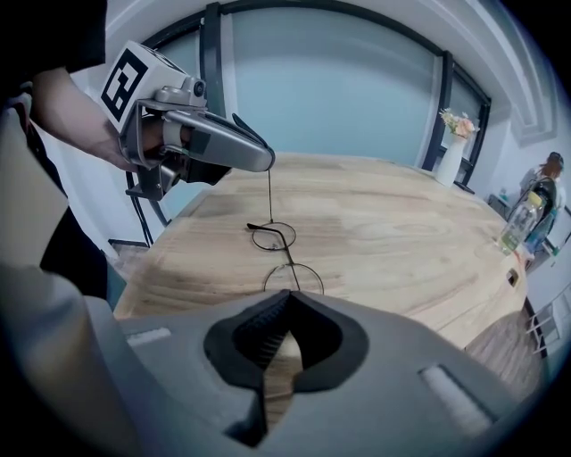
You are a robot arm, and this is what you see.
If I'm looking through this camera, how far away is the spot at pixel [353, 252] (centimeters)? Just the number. 16.2
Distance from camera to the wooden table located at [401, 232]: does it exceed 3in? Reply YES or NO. YES.
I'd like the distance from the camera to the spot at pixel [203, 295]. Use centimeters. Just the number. 11.7
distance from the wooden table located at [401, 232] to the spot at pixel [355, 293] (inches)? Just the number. 5.8
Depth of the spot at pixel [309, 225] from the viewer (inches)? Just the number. 7.9
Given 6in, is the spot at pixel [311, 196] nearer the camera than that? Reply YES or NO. NO.
